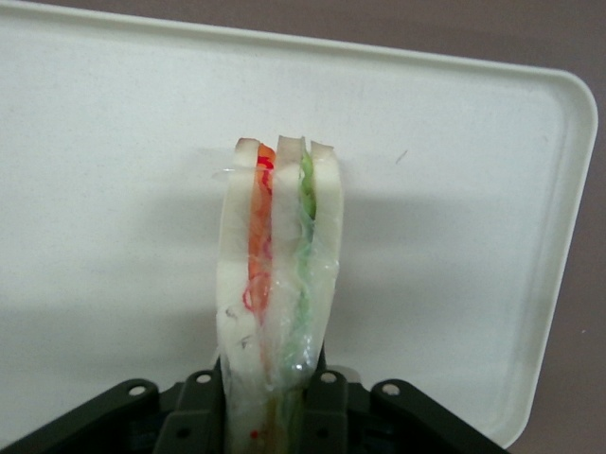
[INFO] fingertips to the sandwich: 5.3 cm.
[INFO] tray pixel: [454, 189]
